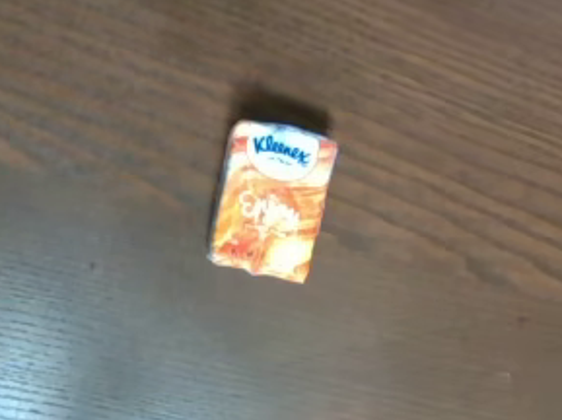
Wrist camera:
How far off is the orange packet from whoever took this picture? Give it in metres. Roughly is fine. The orange packet has a depth from the camera of 0.31m.
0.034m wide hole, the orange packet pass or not No
